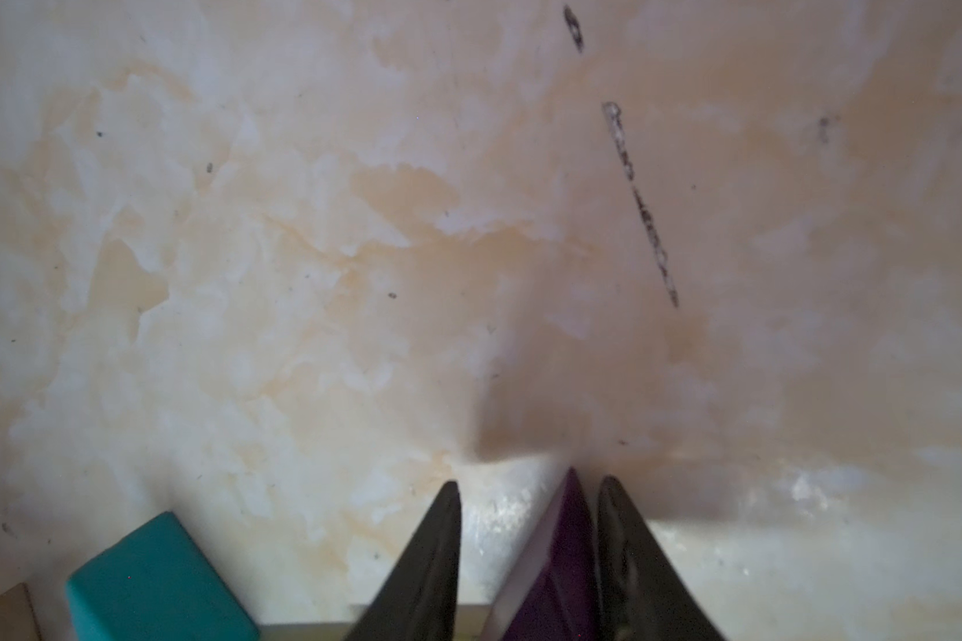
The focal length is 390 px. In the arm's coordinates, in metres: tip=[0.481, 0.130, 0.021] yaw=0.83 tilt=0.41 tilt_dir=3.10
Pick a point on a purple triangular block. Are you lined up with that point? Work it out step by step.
Purple triangular block: at (561, 559)
Where the gripper would land: (529, 486)
Offset right in the image ≈ 0.012 m
Offset up in the image ≈ 0.002 m
Image right, in the arm's axes = (cos(yaw), sin(yaw)) = (cos(0.83), sin(0.83)) = (0.675, 0.738)
Image up, in the arm's axes = (-sin(yaw), cos(yaw)) = (-0.738, 0.675)
Move = offset right × image right + offset up × image up = 0.012 × (0.675, 0.738) + 0.002 × (-0.738, 0.675) = (0.007, 0.010) m
Target = tip + move = (0.481, 0.130) + (0.007, 0.010) = (0.488, 0.140) m
Distance to move = √(0.007² + 0.010²) = 0.012 m
Lined up (within 0.02 m)? 0.012 < 0.02, so yes
